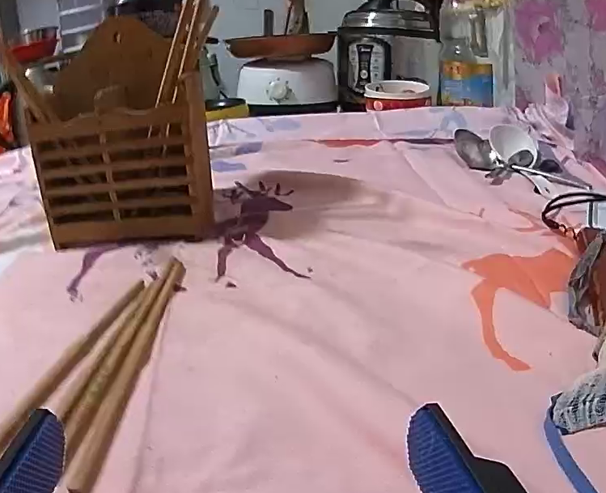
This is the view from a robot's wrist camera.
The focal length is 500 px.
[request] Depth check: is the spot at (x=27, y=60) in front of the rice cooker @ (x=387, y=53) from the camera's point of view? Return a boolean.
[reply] false
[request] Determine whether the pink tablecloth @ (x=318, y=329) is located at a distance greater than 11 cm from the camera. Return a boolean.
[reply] true
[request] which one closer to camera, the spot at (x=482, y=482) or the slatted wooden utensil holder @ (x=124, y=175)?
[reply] spot at (x=482, y=482)
